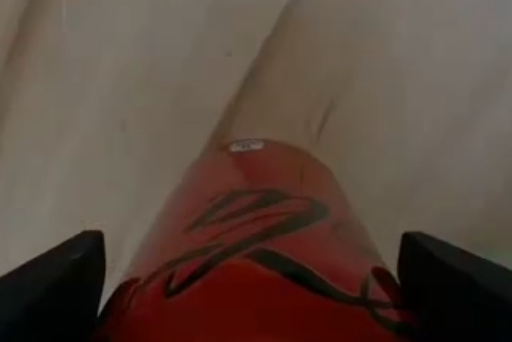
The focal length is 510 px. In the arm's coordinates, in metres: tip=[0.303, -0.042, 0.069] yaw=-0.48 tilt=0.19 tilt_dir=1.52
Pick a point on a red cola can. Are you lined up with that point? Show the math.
Red cola can: at (257, 293)
Going straight down, the gripper lands at: (256, 258)
Error right in the image ≈ 0.000 m
Error up in the image ≈ 0.007 m (measured parallel to the ground, though from here the point appears below the landing spot)
Image right, in the arm's axes = (cos(yaw), sin(yaw)) = (cos(-0.48), sin(-0.48)) = (0.887, -0.462)
Image up, in the arm's axes = (-sin(yaw), cos(yaw)) = (0.462, 0.887)
Move = error right × image right + error up × image up = 0.000 × (0.887, -0.462) + 0.007 × (0.462, 0.887) = (0.003, 0.006) m
Target = tip + move = (0.303, -0.042) + (0.003, 0.006) = (0.306, -0.036) m
Length of the move = √(0.003² + 0.006²) = 0.007 m
Lined up (within 0.02 m)? 0.007 < 0.02, so yes
